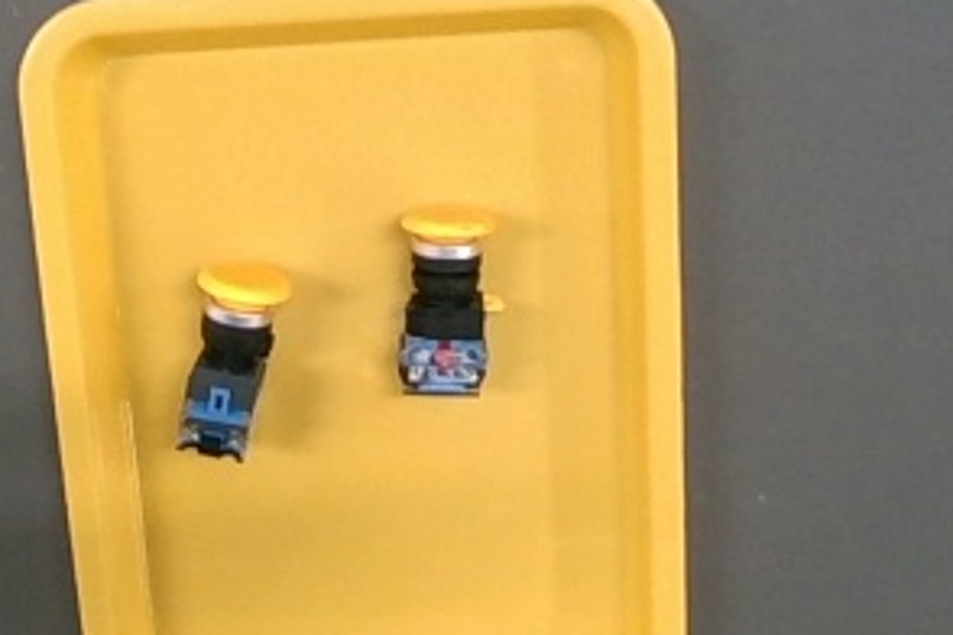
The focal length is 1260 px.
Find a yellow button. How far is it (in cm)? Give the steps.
Pixel: (241, 286)
Edges: (199, 288), (290, 288)
Size in pixels = 290 - 199 = 91 px
Real size ≈ 3.8 cm
Distance from the camera = focal length * real size / size in pixels = 1260 * 3.8 / 91 = 52.6 cm
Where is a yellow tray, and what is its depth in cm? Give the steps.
Pixel: (419, 568)
Edges: (53, 377), (678, 348)
Size in pixels = sqrt((678 - 53)^2 + (377 - 348)^2) = 626 px
Real size ≈ 26.3 cm
Distance from the camera = focal length * real size / size in pixels = 1260 * 26.3 / 626 = 52.9 cm
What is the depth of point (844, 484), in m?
0.558
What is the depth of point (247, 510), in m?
0.571
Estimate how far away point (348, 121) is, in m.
0.535
